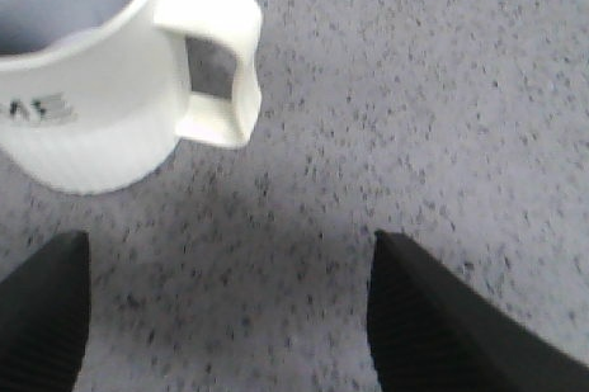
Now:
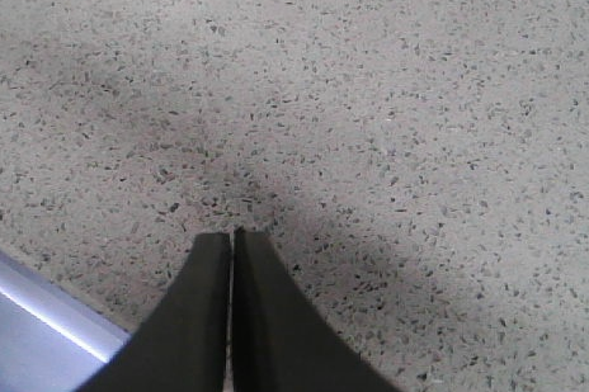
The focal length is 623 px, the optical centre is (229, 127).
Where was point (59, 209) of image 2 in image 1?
out of view
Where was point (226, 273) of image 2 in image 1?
on the gripper
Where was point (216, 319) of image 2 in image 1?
on the gripper
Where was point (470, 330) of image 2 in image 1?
out of view
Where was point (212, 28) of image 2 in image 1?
out of view
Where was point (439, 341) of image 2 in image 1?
out of view
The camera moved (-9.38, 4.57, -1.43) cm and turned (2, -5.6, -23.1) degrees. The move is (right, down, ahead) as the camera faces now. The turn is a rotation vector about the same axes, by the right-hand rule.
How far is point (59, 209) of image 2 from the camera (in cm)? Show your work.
In image 1: out of view, so can't triangulate
Estimated depth: about 21.8 cm
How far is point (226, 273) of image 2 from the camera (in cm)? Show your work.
In image 1: it moves with the camera, so can't triangulate
Estimated depth: about 9.5 cm
